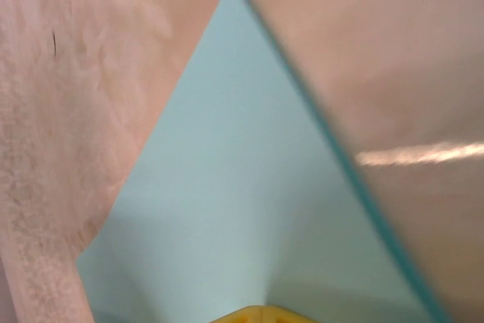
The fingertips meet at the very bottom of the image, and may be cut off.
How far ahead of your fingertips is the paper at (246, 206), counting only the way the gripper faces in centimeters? 1.3 cm.
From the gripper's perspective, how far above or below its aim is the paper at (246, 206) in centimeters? Up 3.1 cm.
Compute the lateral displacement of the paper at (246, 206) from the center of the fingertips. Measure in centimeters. Left 0.5 cm.
